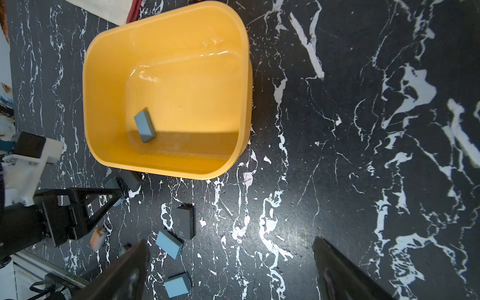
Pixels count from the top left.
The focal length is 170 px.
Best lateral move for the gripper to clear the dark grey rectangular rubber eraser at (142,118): right.
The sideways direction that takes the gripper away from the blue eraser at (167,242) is right.
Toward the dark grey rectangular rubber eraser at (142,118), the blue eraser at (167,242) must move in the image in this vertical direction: up.
